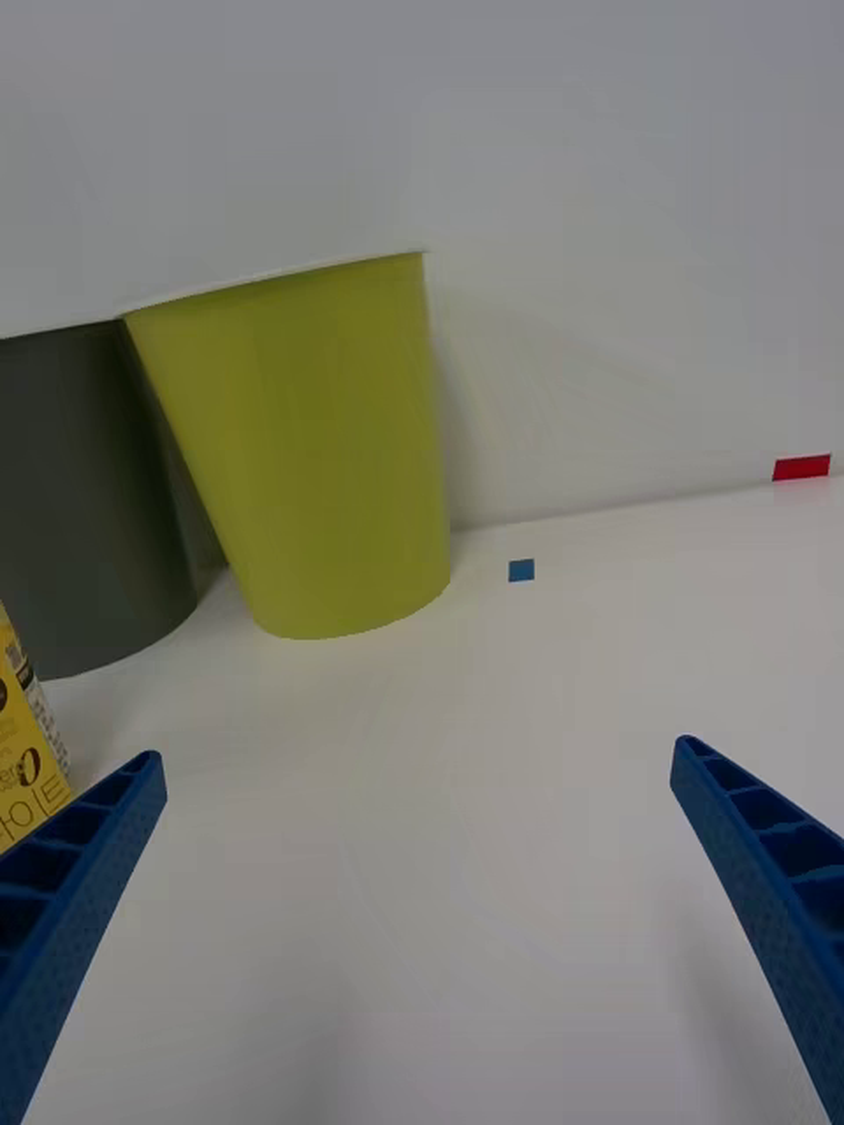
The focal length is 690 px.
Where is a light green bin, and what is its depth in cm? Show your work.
Location: (310, 447)
Opposite edges: (271, 280), (342, 635)
Size in pixels = sqrt((342 - 271)^2 + (635 - 280)^2) = 362 px
Real size ≈ 22.6 cm
Depth = focal length * real size / size in pixels = 690 * 22.6 / 362 = 43.1 cm
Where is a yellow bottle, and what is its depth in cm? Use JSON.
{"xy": [29, 721], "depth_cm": 32.3}
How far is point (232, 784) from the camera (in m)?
0.341
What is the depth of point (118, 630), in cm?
49.6
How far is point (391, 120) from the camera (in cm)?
48.3
